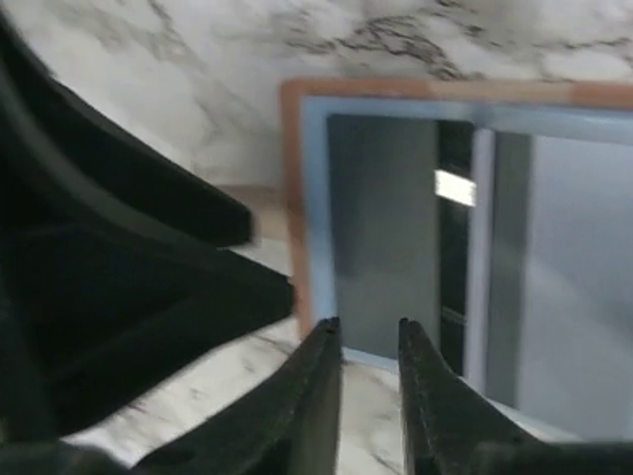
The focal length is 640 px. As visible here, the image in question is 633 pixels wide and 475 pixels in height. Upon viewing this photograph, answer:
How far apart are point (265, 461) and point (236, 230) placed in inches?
6.61

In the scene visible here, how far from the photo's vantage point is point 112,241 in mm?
161

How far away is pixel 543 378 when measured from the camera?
18.2cm

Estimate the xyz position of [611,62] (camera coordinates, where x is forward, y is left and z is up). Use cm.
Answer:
(16.2, -7.9, 4.7)

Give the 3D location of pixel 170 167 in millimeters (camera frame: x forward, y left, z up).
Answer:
(211, 46, 22)

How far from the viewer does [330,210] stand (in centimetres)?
22.7

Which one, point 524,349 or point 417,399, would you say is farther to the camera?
point 524,349

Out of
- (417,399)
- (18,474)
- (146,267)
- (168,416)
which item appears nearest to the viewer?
(18,474)

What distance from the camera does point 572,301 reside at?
177 mm

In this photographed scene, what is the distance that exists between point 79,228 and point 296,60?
0.347ft

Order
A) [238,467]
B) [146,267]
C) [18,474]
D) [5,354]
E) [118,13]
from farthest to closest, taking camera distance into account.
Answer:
[118,13]
[146,267]
[5,354]
[238,467]
[18,474]

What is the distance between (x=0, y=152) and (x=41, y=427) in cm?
7.1

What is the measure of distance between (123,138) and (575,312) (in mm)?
145

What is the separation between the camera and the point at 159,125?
283 millimetres

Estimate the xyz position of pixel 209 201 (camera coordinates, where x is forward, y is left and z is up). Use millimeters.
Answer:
(223, 36, 12)

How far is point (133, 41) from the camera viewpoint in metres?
0.279

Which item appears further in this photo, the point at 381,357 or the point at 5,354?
the point at 381,357

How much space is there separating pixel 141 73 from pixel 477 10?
157 mm

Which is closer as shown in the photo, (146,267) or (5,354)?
(5,354)

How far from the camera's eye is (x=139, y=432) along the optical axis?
36.7cm

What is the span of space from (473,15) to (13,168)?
128 mm

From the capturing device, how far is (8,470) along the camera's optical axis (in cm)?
3.5

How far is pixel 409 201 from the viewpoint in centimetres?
20.3
